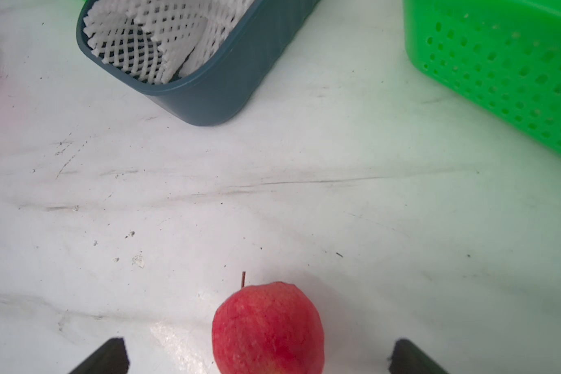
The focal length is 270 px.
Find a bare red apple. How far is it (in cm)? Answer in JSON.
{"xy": [268, 332], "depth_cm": 12.6}
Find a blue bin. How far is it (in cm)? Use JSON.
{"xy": [203, 98], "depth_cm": 19.2}
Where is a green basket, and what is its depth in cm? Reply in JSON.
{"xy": [547, 55], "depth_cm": 11.2}
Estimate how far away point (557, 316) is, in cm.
14.1
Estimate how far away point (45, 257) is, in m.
0.26
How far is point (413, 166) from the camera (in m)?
0.18
